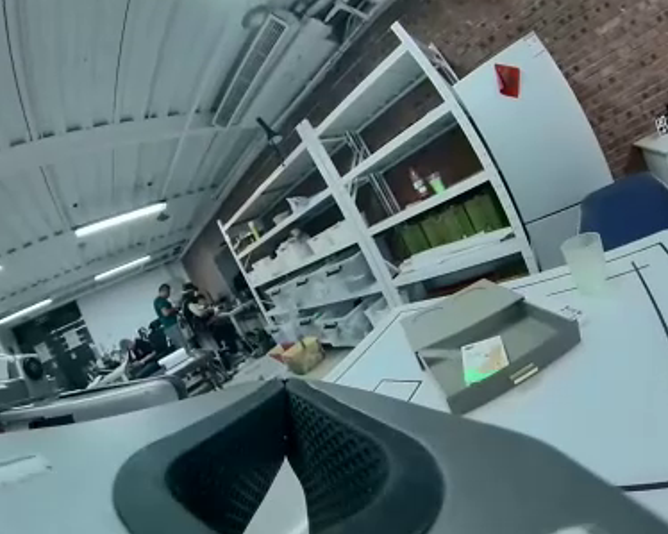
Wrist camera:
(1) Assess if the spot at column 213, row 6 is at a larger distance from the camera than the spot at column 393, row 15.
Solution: No.
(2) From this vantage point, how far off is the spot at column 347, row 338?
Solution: Maybe 2.3 m.
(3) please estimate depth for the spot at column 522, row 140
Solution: That's 1.2 m.
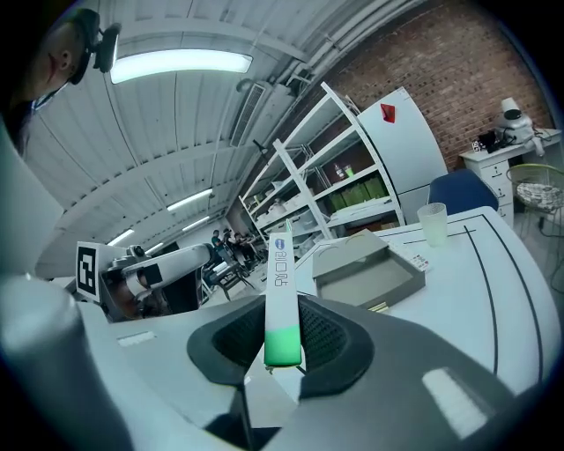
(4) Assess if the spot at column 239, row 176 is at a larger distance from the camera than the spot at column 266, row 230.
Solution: Yes.
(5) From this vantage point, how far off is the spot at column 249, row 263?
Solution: Maybe 3.8 m.
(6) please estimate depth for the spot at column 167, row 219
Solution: That's 3.5 m.
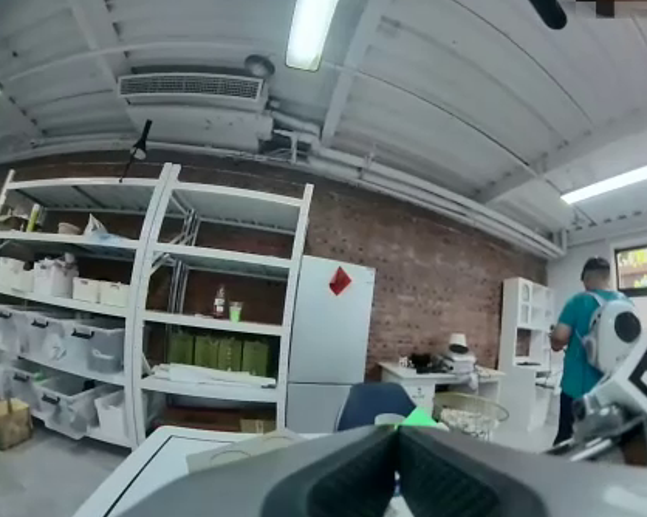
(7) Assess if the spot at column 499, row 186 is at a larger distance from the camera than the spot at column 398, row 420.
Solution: Yes.
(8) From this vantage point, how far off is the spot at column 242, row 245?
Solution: Maybe 2.1 m.
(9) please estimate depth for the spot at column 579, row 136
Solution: That's 1.2 m.
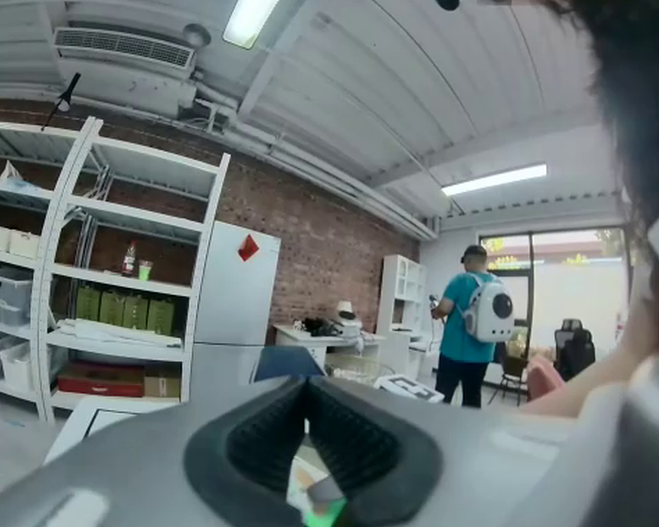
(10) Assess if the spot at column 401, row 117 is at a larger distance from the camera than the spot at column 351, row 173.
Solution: No.
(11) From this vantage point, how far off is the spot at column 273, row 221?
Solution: Maybe 2.2 m.
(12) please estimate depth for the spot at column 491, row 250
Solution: That's 3.3 m.
